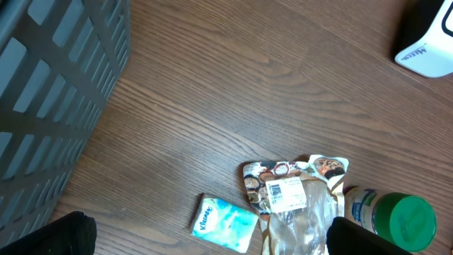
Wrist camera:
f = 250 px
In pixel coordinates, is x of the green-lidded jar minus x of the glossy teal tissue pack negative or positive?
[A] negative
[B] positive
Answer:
B
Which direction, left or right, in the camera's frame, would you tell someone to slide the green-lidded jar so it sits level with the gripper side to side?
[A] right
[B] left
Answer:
B
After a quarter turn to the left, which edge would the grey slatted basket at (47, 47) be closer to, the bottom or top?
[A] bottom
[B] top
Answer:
A
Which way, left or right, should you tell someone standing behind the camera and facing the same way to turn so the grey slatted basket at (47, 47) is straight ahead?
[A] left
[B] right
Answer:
A
